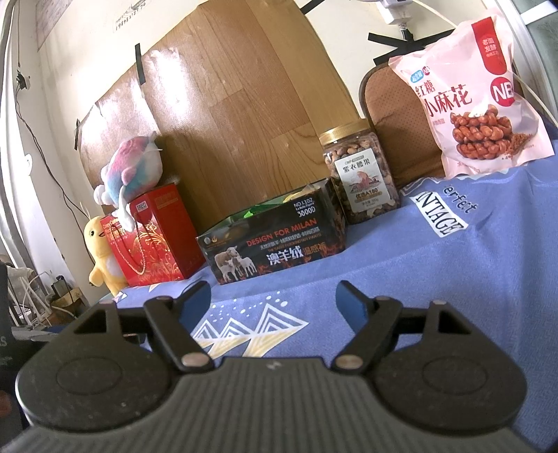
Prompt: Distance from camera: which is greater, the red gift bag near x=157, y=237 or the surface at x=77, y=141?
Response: the surface at x=77, y=141

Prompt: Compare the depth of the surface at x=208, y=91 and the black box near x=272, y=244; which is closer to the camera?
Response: the black box near x=272, y=244

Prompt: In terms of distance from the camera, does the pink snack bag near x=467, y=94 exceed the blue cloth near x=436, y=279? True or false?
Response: true

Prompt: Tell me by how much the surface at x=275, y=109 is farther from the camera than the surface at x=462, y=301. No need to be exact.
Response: 0.33 meters

